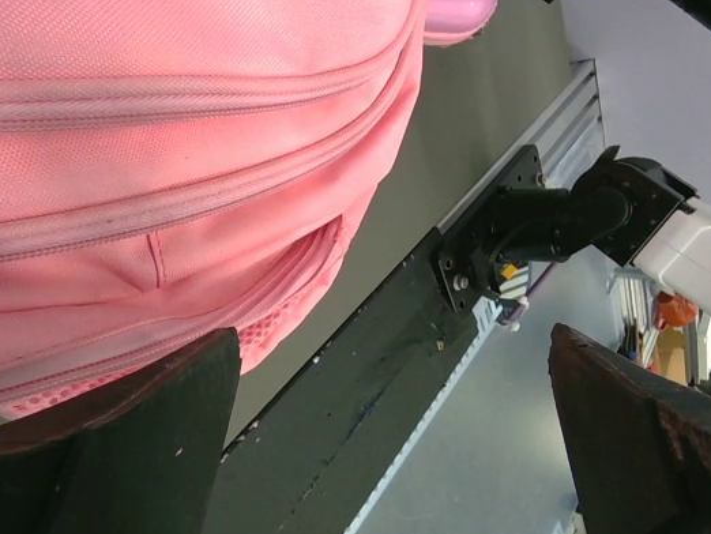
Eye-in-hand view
(1) In 3D, how far are the fingertips from the bag at [177, 117] (centimeters)? Round it. Don't use digits.
Solution: Eight centimetres.
